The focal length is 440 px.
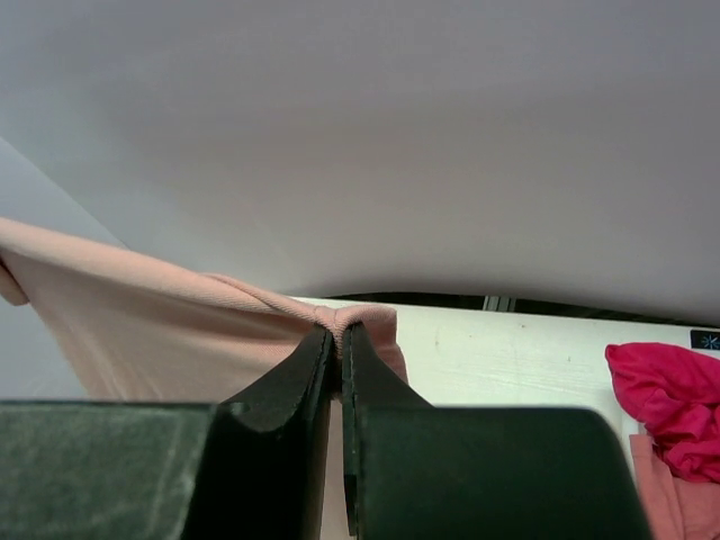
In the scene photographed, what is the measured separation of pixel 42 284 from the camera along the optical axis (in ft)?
0.694

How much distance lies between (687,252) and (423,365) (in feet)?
1.238

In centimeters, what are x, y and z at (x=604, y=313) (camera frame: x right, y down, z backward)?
(37.0, 5.5, -66.2)

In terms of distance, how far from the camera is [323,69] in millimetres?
478

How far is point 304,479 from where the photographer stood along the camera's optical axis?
0.075m

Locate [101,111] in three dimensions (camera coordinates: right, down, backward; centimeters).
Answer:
(-38.2, -24.4, -64.5)

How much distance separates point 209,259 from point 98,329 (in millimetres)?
723

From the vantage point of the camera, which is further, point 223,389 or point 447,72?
point 447,72

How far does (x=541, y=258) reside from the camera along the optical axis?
0.612 metres

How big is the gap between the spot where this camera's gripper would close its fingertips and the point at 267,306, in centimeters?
3.2

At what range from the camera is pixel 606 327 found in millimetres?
621

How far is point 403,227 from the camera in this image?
65.5 cm

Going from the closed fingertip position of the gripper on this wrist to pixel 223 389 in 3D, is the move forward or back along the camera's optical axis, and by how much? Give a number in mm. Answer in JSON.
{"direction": "forward", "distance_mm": 46}

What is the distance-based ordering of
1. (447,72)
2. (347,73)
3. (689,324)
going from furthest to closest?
(689,324), (347,73), (447,72)

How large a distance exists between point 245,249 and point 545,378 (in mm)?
560

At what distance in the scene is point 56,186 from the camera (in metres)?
0.836

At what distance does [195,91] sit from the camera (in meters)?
0.563

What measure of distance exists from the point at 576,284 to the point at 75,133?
81.0cm

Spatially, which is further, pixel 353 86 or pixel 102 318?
pixel 353 86

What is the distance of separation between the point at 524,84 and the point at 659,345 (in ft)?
1.013

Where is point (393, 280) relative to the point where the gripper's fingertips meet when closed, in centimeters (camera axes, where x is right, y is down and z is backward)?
(6.4, -1.0, -63.0)

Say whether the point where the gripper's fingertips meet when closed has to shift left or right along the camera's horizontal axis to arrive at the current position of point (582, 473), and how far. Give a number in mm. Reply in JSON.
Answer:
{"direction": "right", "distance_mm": 22}

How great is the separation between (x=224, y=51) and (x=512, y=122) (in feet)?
1.087

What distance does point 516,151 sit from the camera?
48.3 cm

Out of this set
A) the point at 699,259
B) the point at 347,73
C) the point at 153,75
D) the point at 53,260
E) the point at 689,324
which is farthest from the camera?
the point at 689,324

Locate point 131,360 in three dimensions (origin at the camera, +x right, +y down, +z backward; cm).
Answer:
(-11.1, 4.1, -21.2)

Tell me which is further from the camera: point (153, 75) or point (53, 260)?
point (153, 75)
